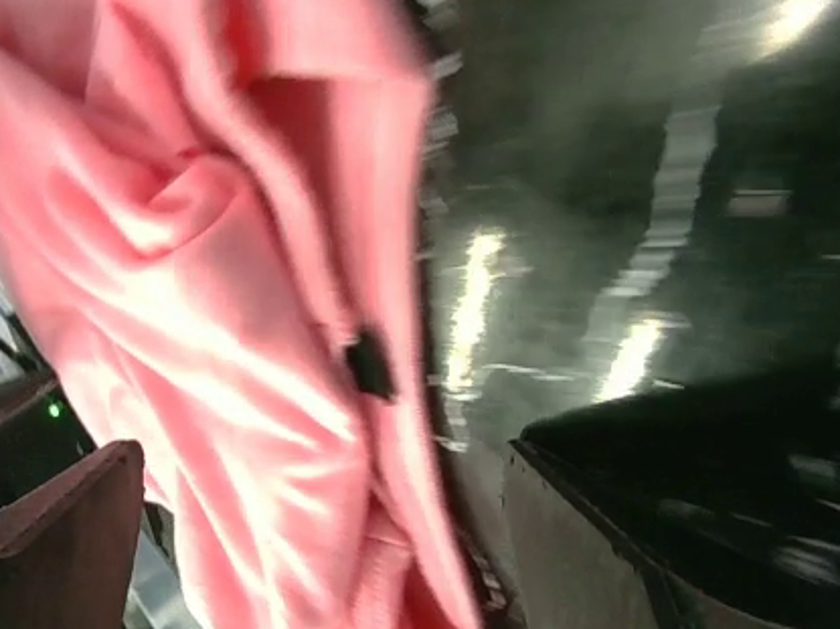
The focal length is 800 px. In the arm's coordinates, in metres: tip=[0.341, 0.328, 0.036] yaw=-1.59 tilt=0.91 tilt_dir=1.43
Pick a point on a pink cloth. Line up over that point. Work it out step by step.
Pink cloth: at (183, 116)
Where the gripper would land: (415, 394)
Error right in the picture ≈ -0.056 m
Error up in the picture ≈ 0.043 m
Picture right, in the arm's axes = (cos(yaw), sin(yaw)) = (cos(-1.59), sin(-1.59)) = (-0.019, -1.000)
Picture up, in the arm's axes = (-sin(yaw), cos(yaw)) = (1.000, -0.019)
Move = error right * picture right + error up * picture up = -0.056 * (-0.019, -1.000) + 0.043 * (1.000, -0.019) = (0.044, 0.055) m
New position = tip + move = (0.341, 0.328) + (0.044, 0.055) = (0.385, 0.383) m
Distance to move = sqrt(0.044^2 + 0.055^2) = 0.070 m
Lined up to begin with (within 0.02 m)? 0.070 >= 0.02, so no
